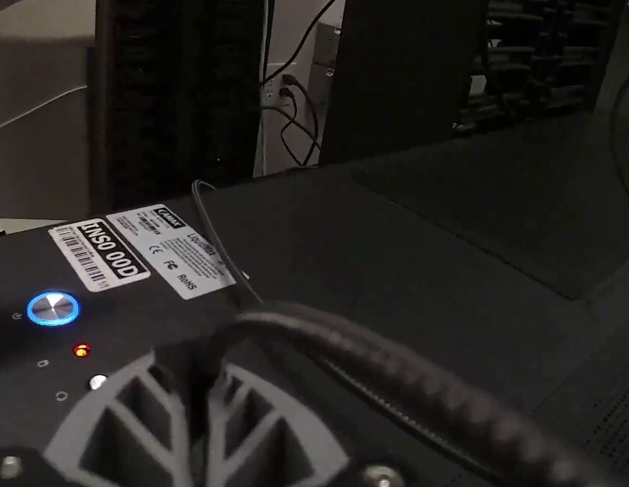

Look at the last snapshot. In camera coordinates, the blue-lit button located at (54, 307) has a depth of 17 cm.
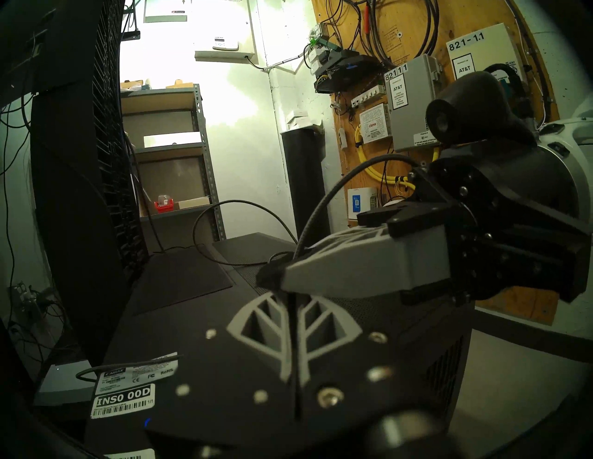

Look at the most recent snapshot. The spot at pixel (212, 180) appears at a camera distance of 138 cm.
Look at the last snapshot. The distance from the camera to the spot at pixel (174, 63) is 143 cm.
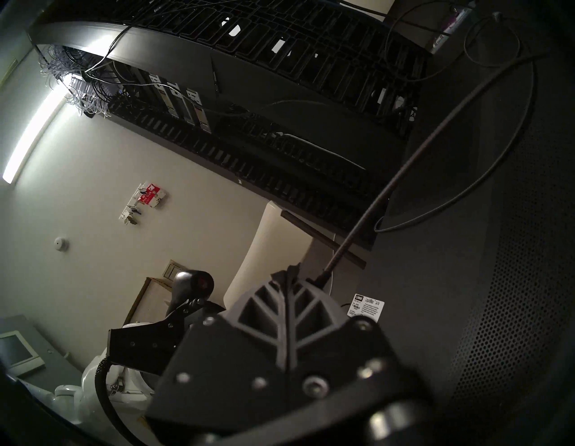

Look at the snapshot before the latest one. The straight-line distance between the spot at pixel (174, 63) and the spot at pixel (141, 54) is 26 cm.
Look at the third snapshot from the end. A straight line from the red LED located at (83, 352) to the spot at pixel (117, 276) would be 4 cm long.
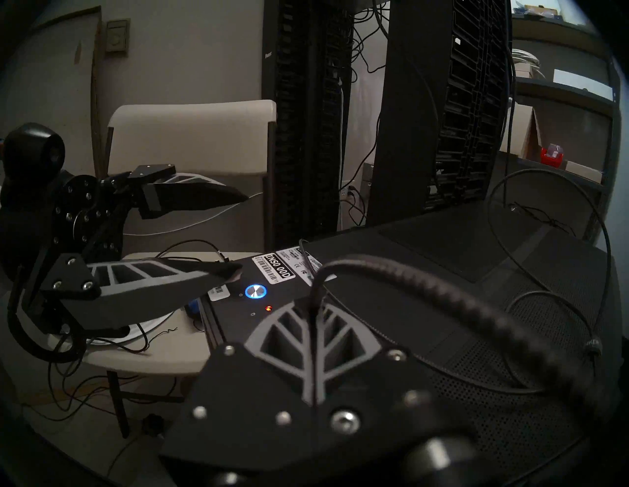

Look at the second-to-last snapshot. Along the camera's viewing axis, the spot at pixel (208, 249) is 105 cm out.
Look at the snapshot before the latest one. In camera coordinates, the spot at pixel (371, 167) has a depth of 49 cm.
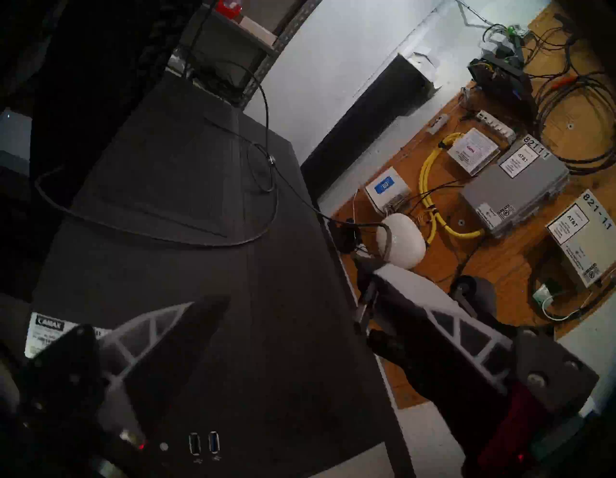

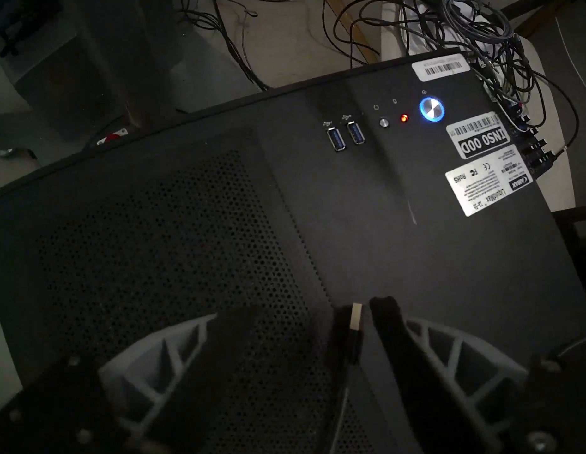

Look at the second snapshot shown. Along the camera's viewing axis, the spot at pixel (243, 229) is 177 cm out.
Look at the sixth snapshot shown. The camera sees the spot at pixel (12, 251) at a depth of 14 cm.
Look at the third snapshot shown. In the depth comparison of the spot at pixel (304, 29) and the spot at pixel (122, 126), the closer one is the spot at pixel (304, 29).
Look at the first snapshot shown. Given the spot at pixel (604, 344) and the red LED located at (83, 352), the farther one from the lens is the spot at pixel (604, 344).
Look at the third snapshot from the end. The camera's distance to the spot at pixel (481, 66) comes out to 39 cm.
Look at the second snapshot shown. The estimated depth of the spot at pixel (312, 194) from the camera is 177 cm.
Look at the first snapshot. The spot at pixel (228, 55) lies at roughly 103 cm from the camera.
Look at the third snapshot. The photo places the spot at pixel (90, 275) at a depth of 94 cm.
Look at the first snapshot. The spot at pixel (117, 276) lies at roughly 19 cm from the camera.
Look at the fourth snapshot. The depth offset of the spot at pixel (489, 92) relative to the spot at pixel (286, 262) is 20 cm.
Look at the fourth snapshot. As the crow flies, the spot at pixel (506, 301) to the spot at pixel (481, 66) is 46 cm.
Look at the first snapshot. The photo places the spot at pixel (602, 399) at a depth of 19 cm.
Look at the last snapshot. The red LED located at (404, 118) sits 19 cm from the camera.
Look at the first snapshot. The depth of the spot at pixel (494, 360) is 19 cm.
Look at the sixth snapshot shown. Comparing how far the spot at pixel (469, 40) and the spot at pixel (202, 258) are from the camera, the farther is the spot at pixel (469, 40).
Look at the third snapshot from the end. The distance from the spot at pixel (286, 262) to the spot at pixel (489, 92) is 58 cm.
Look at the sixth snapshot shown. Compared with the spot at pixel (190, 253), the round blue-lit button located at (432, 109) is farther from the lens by 4 cm.
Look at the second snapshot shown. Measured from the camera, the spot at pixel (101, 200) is 35 cm away.
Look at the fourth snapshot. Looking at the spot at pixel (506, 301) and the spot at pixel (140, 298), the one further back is the spot at pixel (506, 301).
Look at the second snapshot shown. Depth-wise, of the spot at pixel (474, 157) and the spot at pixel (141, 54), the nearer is the spot at pixel (474, 157).
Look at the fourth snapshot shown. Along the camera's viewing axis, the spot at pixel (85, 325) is 10 cm out.
